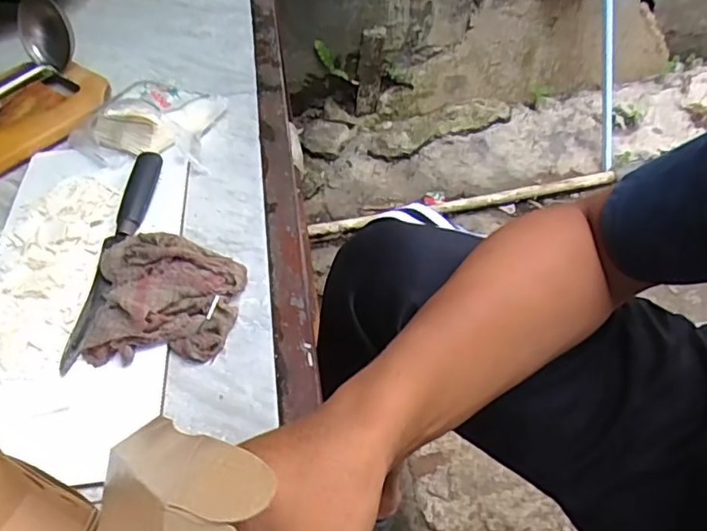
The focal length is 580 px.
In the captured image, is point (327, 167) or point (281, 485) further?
point (327, 167)

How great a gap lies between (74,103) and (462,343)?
59.2 centimetres

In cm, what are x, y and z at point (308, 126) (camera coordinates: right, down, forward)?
(-11.8, -36.3, 150.5)

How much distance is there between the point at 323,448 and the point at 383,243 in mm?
241

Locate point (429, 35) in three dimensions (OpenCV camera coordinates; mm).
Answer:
(190, -578, 1444)

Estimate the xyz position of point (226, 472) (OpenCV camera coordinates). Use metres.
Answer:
(-0.046, 0.075, 0.208)

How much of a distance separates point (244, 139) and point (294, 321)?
0.261 metres

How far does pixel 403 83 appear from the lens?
5.019ft

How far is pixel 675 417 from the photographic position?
0.425m

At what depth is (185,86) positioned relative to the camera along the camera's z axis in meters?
0.748

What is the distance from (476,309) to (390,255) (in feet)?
0.448

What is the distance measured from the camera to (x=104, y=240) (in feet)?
1.812

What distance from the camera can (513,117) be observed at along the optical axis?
1.584 m

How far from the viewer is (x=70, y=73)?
74.7 centimetres

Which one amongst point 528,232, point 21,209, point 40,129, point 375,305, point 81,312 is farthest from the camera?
point 40,129

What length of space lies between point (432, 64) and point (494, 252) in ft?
4.133

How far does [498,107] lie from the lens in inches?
61.88

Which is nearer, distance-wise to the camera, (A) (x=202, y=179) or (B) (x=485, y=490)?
(A) (x=202, y=179)

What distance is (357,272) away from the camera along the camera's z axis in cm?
44.9

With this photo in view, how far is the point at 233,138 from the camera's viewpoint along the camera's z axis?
66.9 cm

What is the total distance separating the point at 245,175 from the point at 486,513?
0.718 metres

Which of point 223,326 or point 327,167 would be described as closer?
point 223,326

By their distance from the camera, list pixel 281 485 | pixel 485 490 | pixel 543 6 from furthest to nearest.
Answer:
pixel 543 6
pixel 485 490
pixel 281 485
